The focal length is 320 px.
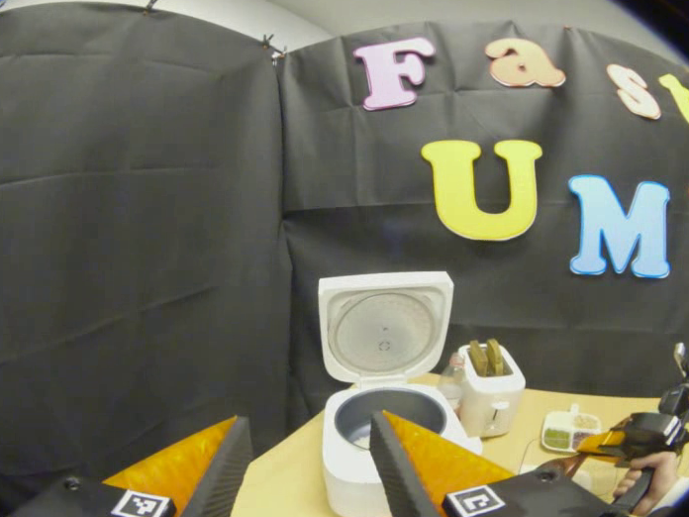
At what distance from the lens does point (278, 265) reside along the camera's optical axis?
1.195m

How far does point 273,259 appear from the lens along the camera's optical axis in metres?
1.170

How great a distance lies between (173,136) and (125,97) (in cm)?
21.8

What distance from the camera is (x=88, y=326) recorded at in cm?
56.4

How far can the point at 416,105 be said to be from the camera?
0.954m

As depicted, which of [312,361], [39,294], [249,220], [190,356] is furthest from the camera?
[312,361]

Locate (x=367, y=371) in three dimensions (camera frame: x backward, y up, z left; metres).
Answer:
(-0.648, -0.278, -0.056)

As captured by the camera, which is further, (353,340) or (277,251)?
(277,251)

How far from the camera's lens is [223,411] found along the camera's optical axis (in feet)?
2.978

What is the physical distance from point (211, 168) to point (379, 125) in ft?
1.967

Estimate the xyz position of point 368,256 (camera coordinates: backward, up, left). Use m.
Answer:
(-1.116, 0.011, -0.086)

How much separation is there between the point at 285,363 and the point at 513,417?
89.6cm

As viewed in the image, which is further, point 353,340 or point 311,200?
point 311,200

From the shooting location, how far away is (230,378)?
95.1 centimetres

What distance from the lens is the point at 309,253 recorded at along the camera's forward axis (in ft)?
4.038

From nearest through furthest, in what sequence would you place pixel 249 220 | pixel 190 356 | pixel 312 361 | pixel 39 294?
pixel 39 294, pixel 190 356, pixel 249 220, pixel 312 361

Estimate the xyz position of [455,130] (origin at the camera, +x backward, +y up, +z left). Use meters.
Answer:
(-0.899, 0.467, -0.367)

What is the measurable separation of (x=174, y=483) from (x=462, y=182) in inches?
39.57

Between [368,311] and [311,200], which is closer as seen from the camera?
[368,311]

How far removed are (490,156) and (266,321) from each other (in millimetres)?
1000

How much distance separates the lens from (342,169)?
1122 mm

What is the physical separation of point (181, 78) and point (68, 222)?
0.643 metres

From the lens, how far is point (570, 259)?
77.3cm
